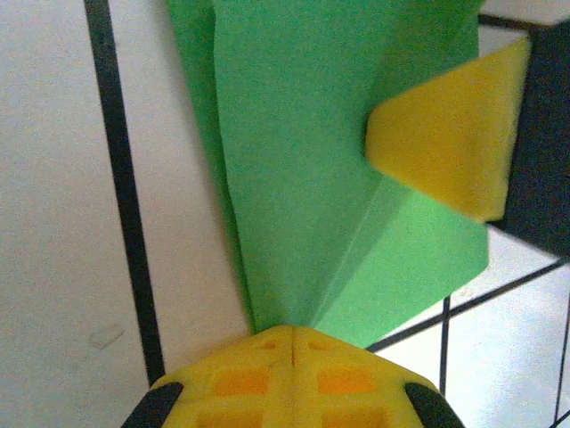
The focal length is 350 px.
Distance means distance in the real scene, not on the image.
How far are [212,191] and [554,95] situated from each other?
0.067 meters

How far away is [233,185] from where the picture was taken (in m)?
0.079

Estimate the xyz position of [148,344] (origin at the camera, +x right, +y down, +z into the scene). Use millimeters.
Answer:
(-30, 28, 77)

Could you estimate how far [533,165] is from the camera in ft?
0.207

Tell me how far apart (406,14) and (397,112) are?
0.105 ft

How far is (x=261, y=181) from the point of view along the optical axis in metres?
0.082

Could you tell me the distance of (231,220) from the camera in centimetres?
8.1

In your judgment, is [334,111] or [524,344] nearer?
[334,111]

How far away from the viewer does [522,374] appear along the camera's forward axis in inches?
6.56

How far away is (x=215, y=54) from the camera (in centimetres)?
7.2

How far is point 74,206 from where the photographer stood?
0.066m

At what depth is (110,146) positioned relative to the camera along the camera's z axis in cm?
6.7

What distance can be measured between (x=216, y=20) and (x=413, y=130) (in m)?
0.048

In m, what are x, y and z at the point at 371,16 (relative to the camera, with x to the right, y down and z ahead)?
(0.023, -0.051, 0.089)

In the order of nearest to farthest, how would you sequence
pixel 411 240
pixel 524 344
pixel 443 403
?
pixel 443 403 → pixel 411 240 → pixel 524 344

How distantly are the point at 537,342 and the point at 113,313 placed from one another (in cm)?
19.0

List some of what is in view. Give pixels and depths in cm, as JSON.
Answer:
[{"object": "paper", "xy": [312, 134], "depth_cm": 8.7}]

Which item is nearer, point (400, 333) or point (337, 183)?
point (337, 183)
